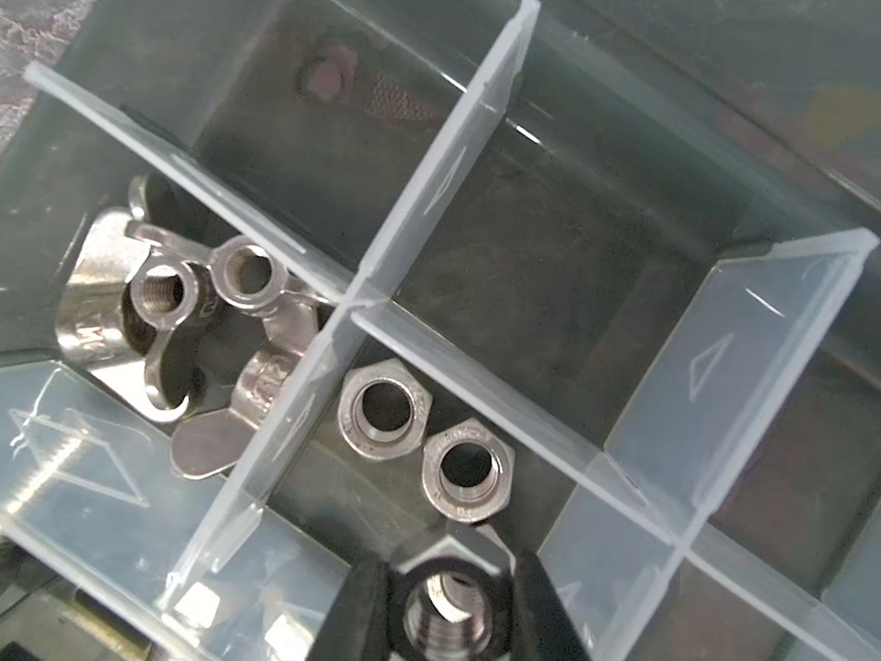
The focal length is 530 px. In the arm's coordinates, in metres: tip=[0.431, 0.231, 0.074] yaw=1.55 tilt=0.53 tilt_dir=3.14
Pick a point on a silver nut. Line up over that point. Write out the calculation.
Silver nut: at (386, 400)
Going straight down, the gripper lands at: (446, 509)
Offset right in the image ≈ -0.018 m
Offset up in the image ≈ 0.026 m
Image right, in the arm's axes = (cos(yaw), sin(yaw)) = (cos(1.55), sin(1.55)) = (0.021, 1.000)
Image up, in the arm's axes = (-sin(yaw), cos(yaw)) = (-1.000, 0.021)
Move = offset right × image right + offset up × image up = -0.018 × (0.021, 1.000) + 0.026 × (-1.000, 0.021) = (-0.026, -0.017) m
Goal = tip + move = (0.431, 0.231) + (-0.026, -0.017) = (0.405, 0.214) m
Distance to move = √((-0.026)² + (-0.017)²) = 0.031 m
Lined up already (within 0.02 m)? 0.031 ≥ 0.02, so no
